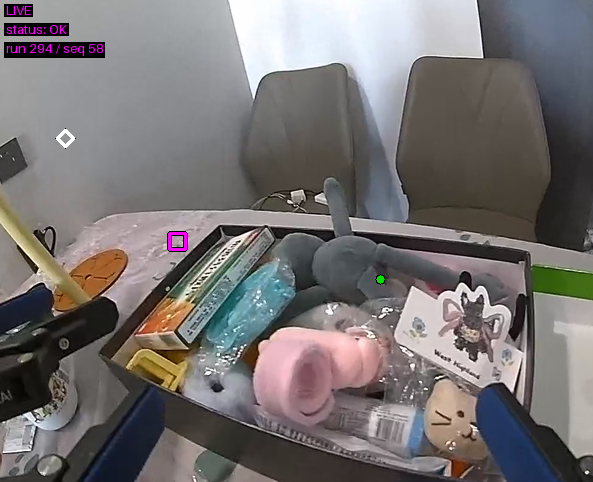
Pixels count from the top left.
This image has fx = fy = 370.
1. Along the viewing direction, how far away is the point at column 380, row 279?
268 mm
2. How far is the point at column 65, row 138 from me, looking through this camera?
809 mm
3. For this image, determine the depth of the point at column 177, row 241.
678 mm
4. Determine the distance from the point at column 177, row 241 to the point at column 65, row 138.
490 mm
